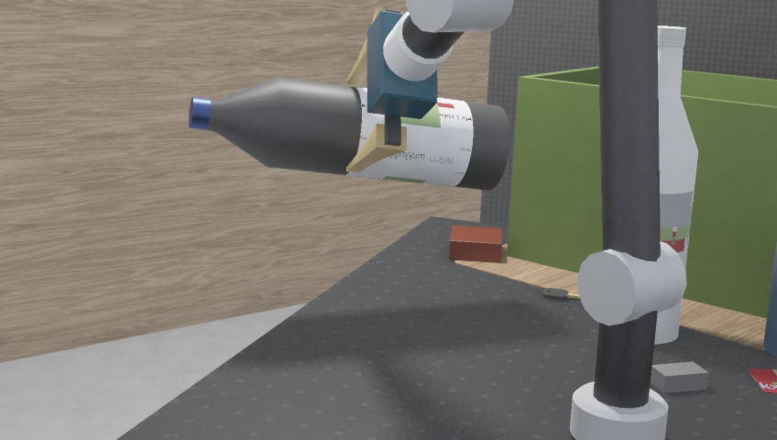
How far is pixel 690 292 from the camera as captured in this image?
116.6 centimetres

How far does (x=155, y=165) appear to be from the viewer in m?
3.491

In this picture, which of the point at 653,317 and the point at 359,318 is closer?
the point at 653,317

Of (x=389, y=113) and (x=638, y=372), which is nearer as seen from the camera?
(x=638, y=372)

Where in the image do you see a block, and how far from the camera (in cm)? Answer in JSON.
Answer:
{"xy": [679, 377], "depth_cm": 92.1}

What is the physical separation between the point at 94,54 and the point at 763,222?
2.591 m

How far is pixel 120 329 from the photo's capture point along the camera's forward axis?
354.8 centimetres

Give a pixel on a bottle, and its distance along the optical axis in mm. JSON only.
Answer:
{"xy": [342, 129], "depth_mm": 1011}

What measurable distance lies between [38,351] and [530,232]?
2504mm

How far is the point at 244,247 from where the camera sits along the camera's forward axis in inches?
148.23

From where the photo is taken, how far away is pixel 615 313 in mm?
777

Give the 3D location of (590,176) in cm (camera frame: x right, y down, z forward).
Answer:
(23.1, -5.0, 121.9)

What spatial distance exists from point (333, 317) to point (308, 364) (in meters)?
0.127

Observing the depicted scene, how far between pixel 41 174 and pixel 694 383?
8.890ft

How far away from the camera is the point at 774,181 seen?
3.567 ft

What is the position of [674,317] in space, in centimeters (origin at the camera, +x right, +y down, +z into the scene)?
(27.9, 9.5, 104.0)

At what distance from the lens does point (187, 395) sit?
0.881 m

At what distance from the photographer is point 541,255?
50.31 inches

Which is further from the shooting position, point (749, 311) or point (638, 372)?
point (749, 311)
